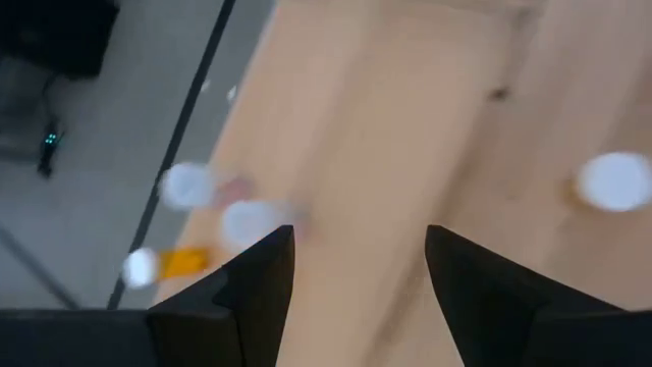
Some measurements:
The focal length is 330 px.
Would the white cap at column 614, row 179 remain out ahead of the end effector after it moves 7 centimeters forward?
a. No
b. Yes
b.
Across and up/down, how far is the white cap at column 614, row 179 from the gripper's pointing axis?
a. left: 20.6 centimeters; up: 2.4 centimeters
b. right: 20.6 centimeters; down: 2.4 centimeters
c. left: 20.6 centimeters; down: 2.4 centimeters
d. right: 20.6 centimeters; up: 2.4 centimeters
b.
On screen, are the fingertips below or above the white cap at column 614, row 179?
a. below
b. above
a.
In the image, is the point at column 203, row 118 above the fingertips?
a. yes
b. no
a.
